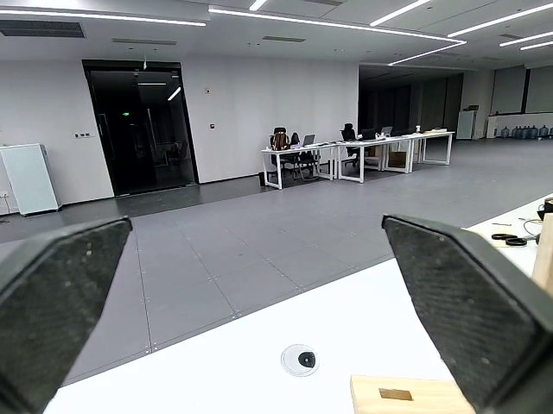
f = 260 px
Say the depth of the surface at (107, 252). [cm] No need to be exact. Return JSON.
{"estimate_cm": 8}
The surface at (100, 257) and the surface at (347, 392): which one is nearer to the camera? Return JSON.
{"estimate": "surface at (100, 257)"}
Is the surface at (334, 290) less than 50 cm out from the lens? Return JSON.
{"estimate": false}
